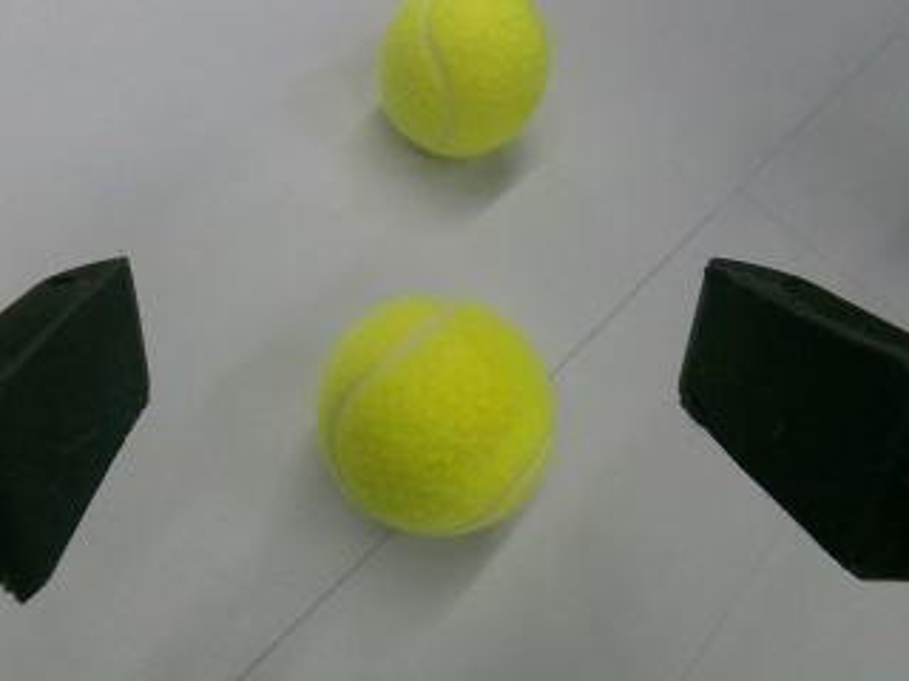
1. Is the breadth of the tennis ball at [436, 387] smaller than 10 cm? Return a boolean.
true
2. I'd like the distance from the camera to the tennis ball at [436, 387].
0.147 m
